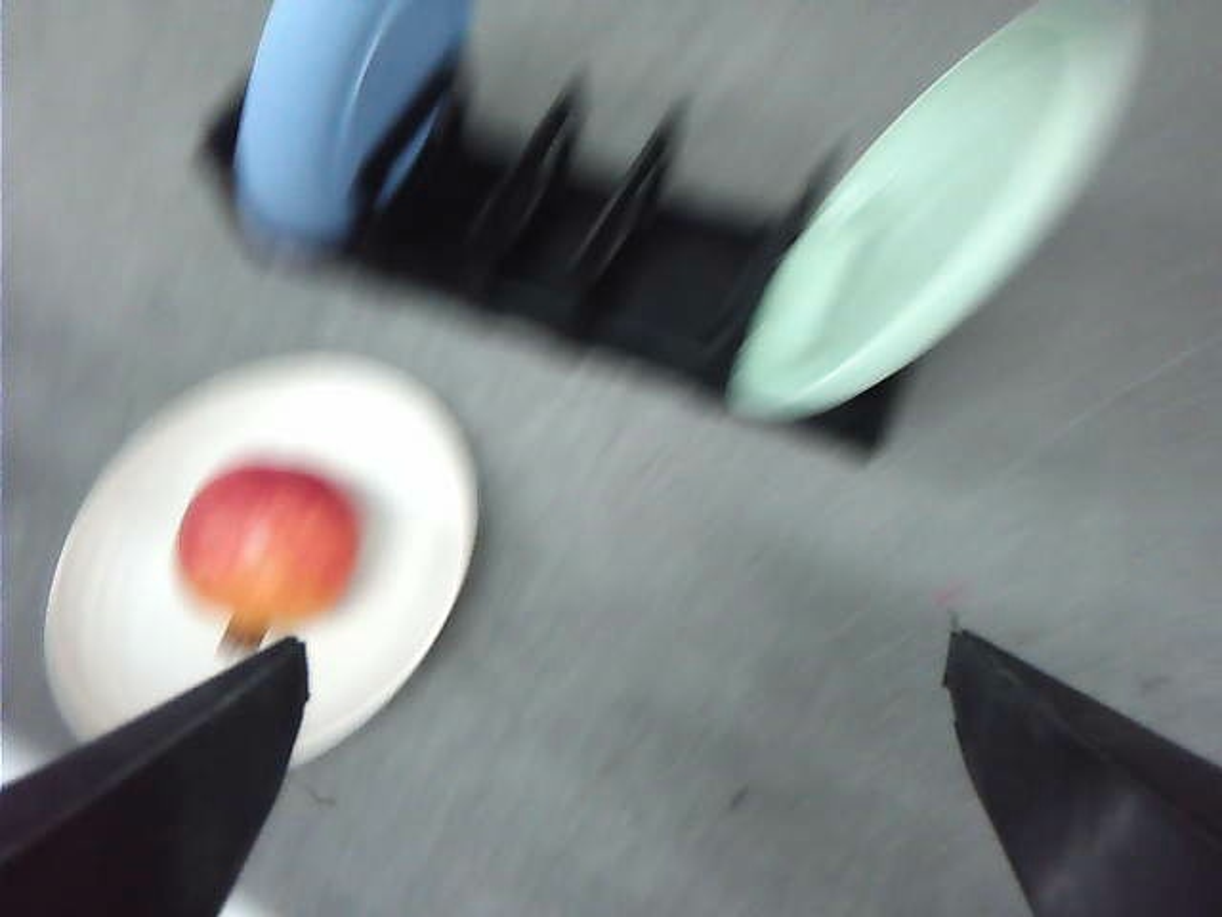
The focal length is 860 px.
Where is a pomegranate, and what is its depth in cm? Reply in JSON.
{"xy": [270, 541], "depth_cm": 36.2}
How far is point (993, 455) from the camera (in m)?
0.430
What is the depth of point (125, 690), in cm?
39.2
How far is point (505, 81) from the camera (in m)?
0.598
